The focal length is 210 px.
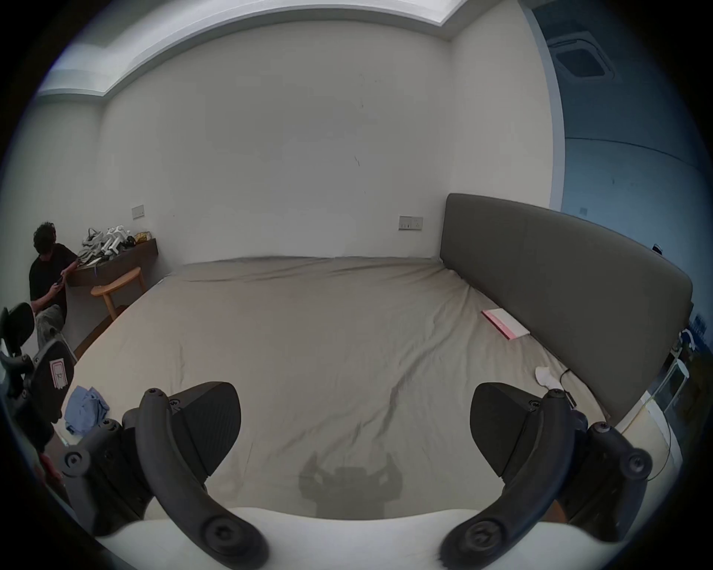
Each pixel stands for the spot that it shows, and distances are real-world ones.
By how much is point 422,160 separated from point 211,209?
149.3 cm

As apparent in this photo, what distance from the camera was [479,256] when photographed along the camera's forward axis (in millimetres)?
1031

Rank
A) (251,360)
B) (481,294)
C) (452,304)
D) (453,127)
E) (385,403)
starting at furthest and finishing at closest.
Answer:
(453,127) > (481,294) > (452,304) > (251,360) > (385,403)

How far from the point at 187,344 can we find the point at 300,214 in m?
1.015

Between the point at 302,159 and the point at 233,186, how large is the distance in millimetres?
493

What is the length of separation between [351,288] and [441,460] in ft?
2.688

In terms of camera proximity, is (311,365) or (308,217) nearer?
(311,365)

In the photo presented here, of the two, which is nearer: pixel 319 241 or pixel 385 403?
pixel 385 403

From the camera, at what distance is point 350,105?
101.5 centimetres

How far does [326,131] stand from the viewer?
108.2 centimetres

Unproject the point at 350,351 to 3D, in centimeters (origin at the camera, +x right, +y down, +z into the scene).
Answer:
(-2.1, 20.7, 64.1)

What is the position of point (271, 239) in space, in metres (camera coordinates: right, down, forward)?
(-0.578, -0.315, 1.336)

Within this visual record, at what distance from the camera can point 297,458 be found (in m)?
0.325

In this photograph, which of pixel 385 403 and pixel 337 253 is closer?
pixel 385 403

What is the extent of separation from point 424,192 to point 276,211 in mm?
1010

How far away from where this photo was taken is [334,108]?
1015 millimetres

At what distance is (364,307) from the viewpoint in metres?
0.879

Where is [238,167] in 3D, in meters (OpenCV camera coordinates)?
(-0.767, -0.767, 1.091)

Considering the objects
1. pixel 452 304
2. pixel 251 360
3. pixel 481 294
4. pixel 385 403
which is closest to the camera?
pixel 385 403

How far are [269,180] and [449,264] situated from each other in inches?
52.18

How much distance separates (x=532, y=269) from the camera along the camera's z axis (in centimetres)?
67.3

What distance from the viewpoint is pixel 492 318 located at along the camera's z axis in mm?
796

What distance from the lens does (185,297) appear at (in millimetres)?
863
